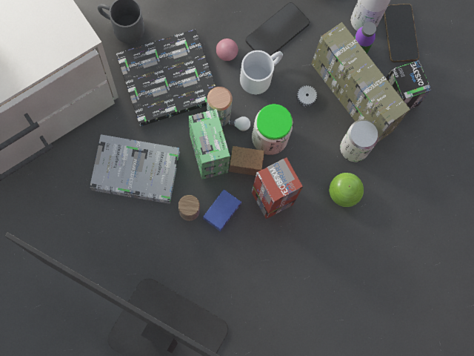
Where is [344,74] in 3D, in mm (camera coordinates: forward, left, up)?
(1843, -230, 220)

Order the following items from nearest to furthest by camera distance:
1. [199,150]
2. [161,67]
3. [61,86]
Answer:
[61,86] < [199,150] < [161,67]

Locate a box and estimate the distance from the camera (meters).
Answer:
[276,188], 1.727 meters

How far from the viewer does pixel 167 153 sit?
1.899 metres

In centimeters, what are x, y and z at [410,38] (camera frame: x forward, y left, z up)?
(200.9, -40.4, 32.5)

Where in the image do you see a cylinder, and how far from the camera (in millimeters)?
(189, 208), 1844 millimeters

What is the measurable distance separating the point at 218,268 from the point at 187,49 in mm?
502

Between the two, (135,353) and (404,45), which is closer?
(135,353)

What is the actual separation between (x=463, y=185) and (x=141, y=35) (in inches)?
31.75

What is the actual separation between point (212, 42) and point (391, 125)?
461 millimetres

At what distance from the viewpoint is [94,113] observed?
191.6cm

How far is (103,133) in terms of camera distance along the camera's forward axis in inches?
76.33

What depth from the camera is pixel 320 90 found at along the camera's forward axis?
198.1 centimetres

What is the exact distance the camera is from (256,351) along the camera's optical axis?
184.7 cm

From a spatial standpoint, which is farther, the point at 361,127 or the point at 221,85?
the point at 221,85

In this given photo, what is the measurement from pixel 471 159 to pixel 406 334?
42.4 centimetres

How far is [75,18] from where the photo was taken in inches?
64.46

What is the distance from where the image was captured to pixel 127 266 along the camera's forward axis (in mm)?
1876

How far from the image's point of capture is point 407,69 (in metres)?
1.878
